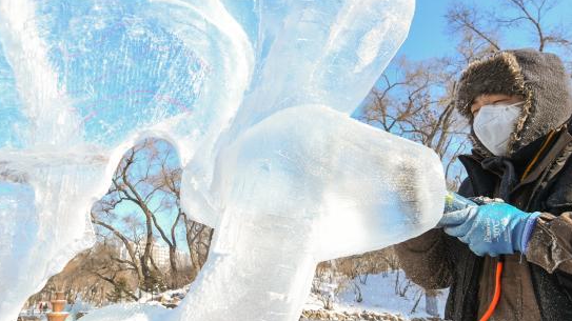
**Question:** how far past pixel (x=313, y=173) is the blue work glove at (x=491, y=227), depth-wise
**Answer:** 0.473 m.

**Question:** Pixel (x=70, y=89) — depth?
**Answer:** 0.923 m.

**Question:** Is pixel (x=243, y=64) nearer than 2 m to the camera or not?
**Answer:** Yes.

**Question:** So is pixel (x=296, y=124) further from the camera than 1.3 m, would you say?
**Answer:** No.

